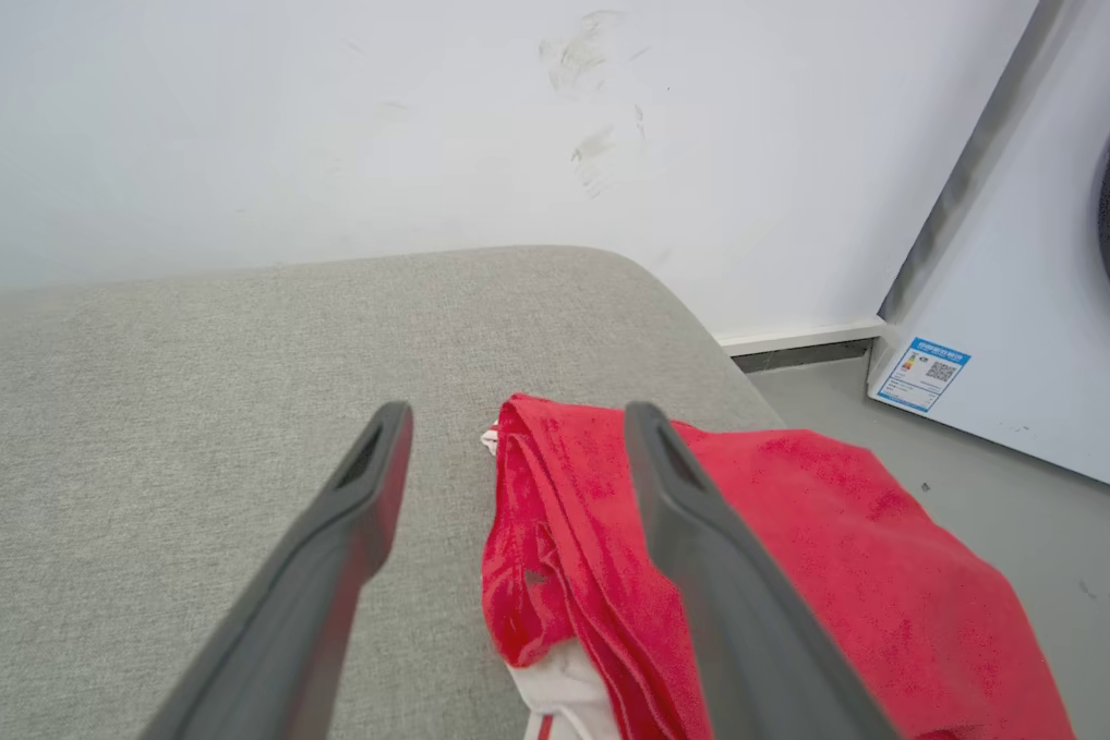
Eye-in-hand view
<question>If the washing machine at column 1042, row 347 stays put, does the red cloth at column 834, row 521 need a nudge closer to the camera or farther from the camera to meet it?</question>
<answer>farther</answer>
<question>Given the washing machine at column 1042, row 347, is the red cloth at column 834, row 521 left or right of it in the image?</question>
<answer>left</answer>
<question>Quick check: is the label less than 2 in wide?</question>
<answer>nope</answer>
<question>versus the red cloth at column 834, row 521, is the label farther or closer in camera depth?</question>
<answer>farther</answer>
